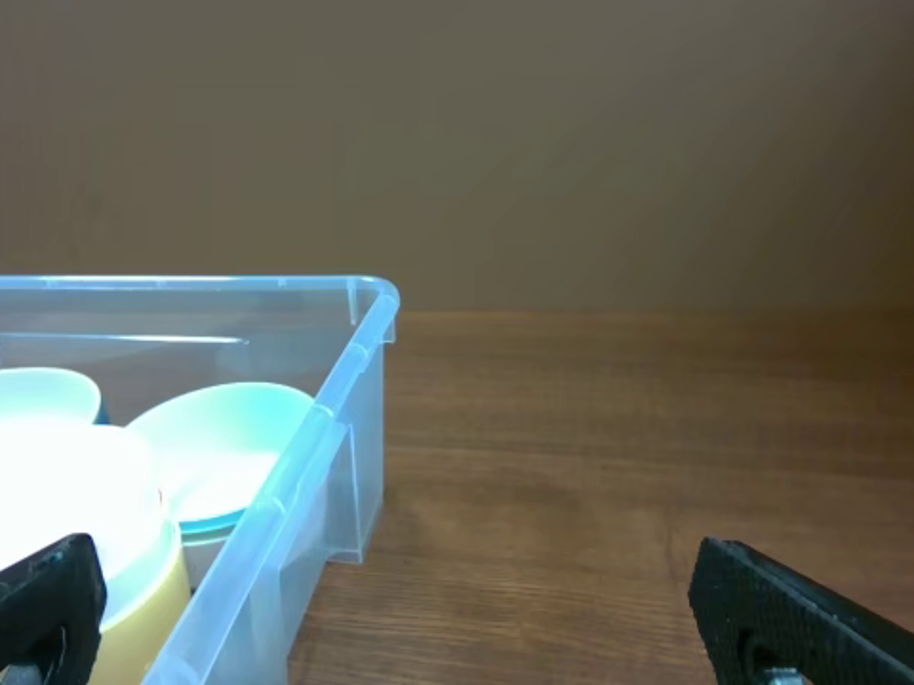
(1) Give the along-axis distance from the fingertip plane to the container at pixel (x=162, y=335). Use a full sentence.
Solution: The approach depth from the fingertips to the container at pixel (x=162, y=335) is about 28.2 centimetres.
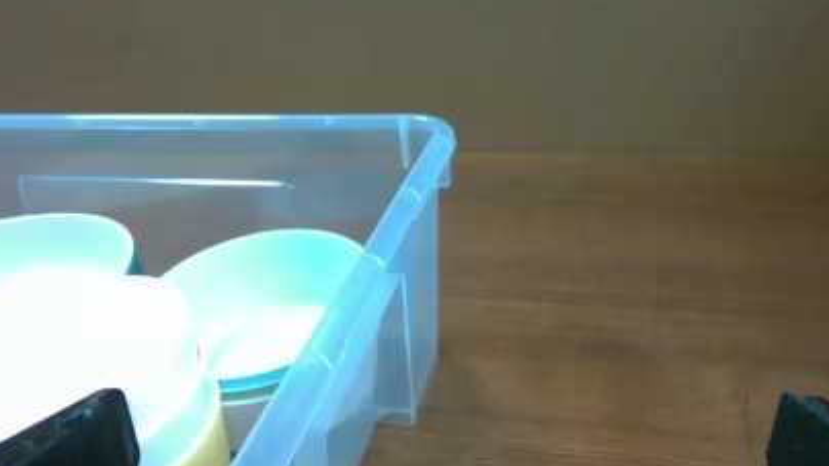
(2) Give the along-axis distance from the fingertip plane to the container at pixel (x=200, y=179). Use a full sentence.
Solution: The approach depth from the fingertips to the container at pixel (x=200, y=179) is about 28.2 centimetres.
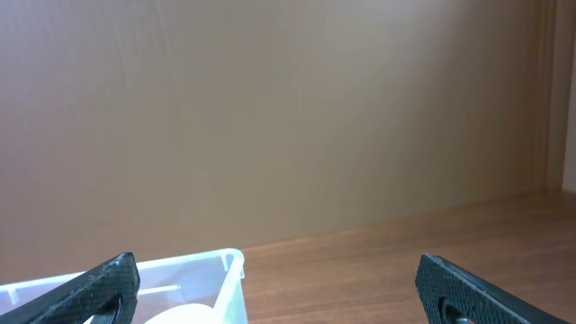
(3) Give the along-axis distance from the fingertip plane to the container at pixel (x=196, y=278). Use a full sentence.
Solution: The approach depth from the fingertips to the container at pixel (x=196, y=278) is about 21.5 centimetres.
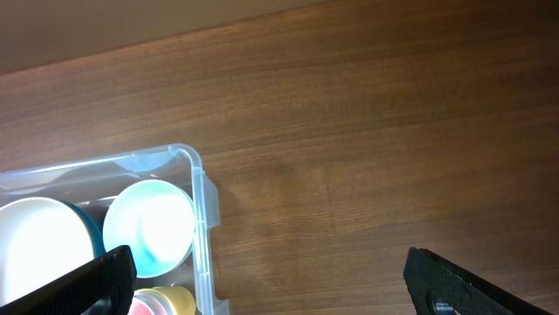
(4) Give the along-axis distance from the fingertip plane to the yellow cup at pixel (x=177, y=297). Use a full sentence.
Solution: The approach depth from the fingertips to the yellow cup at pixel (x=177, y=297) is about 16.7 centimetres.
